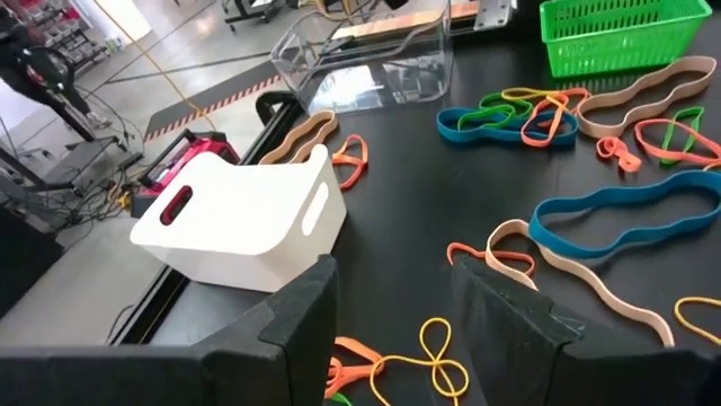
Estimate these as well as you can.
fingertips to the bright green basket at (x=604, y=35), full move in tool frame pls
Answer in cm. Your fingertips get to the bright green basket at (x=604, y=35) if you move the hand 25.1 centimetres right, 9.6 centimetres up and 33.7 centimetres forward.
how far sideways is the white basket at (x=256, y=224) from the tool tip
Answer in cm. Lining my fingers up with the white basket at (x=256, y=224) takes a sideways move of 14.0 centimetres left.
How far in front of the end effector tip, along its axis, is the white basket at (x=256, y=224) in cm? Along the gripper's pointing direction, the white basket at (x=256, y=224) lies ahead of the fingertips by 30.7 centimetres.
